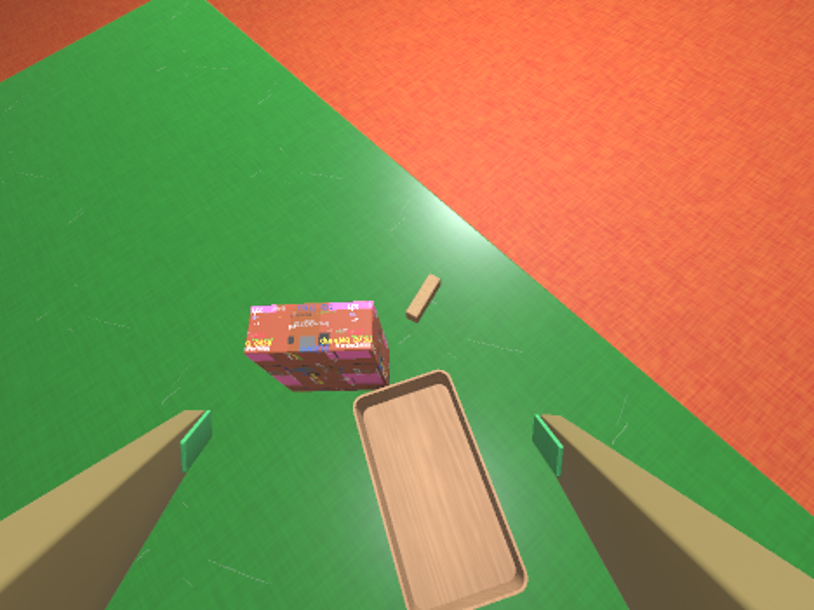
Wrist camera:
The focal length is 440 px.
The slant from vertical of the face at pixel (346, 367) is 0 degrees.
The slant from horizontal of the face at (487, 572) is 0 degrees.
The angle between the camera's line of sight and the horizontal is 66 degrees.
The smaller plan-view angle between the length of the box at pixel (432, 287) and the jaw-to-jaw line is 59 degrees.
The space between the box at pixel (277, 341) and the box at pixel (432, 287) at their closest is 1.5 inches.
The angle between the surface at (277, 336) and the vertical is 90 degrees.
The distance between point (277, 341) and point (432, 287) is 7.2 inches.
